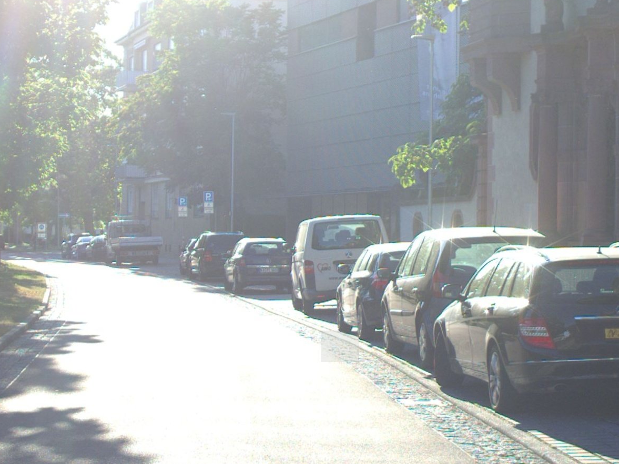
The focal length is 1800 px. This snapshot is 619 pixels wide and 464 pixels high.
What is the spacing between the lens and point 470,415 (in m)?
16.0

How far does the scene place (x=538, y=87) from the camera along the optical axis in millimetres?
38097

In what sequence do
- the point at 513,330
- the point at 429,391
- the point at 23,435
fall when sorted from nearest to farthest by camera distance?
the point at 23,435 < the point at 513,330 < the point at 429,391

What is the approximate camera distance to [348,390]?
59.3 feet

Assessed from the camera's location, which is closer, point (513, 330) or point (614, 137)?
point (513, 330)

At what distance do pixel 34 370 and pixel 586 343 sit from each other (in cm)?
741

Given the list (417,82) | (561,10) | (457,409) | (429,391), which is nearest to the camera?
(457,409)

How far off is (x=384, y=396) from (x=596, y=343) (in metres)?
3.14

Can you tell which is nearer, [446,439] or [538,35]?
[446,439]

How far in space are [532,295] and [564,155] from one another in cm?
1901

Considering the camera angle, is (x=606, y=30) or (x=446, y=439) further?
(x=606, y=30)

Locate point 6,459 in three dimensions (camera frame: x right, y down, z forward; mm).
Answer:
(-2072, 1542, 12225)

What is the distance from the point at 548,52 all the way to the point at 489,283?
20.3 m

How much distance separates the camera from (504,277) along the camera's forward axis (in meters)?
17.0

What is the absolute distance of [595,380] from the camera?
1510 cm

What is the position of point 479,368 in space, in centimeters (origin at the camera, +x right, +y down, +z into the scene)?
(165, 132, 1761)

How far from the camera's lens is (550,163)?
1465 inches

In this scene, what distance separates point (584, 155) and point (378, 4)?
4355 cm

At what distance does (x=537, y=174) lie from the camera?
3802cm

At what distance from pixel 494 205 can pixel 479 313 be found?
30.3 meters

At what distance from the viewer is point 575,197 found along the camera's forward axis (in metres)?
34.8

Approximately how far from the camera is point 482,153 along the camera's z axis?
158 feet

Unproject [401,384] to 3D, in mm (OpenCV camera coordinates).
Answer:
(963, 1606, 19043)
